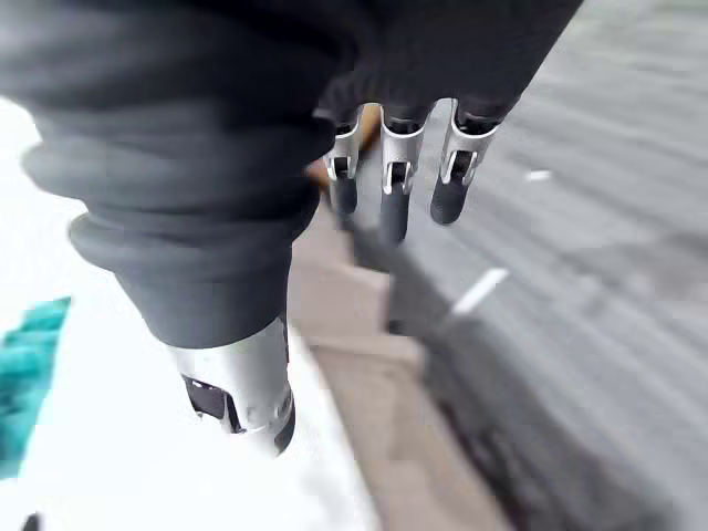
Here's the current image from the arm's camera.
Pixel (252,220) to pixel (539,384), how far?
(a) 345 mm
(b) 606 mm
b
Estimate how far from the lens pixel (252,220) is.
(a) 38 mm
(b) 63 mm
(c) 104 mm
b
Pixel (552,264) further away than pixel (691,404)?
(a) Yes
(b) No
a
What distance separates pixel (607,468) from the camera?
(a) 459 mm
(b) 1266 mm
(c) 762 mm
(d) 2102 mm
a
